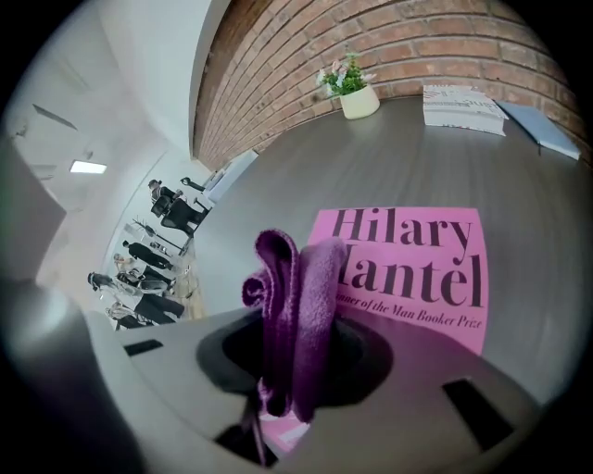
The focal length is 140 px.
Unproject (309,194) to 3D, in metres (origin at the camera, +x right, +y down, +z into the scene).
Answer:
(0.026, -0.072, 0.251)

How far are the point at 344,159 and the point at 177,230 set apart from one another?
4394mm

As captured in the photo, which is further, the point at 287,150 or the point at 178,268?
the point at 178,268

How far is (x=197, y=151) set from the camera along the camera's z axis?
7.400 feet

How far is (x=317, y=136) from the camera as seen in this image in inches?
15.91

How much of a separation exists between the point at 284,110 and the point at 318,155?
1.856 ft

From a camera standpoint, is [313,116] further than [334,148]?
Yes

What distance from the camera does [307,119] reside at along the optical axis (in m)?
0.59

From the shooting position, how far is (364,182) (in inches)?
7.51

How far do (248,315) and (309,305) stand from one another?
0.118 feet

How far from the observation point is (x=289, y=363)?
0.07 metres

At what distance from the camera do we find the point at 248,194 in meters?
0.44

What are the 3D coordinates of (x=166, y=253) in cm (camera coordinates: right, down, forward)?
(-373.8, 56.3, 318.4)

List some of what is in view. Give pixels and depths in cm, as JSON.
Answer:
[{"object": "folded purple cloth", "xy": [294, 297], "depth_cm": 7.6}]

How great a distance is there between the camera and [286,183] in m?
0.33

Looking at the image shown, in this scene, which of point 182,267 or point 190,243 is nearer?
point 182,267

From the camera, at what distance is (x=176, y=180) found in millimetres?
2789

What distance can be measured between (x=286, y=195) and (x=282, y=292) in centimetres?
24.6
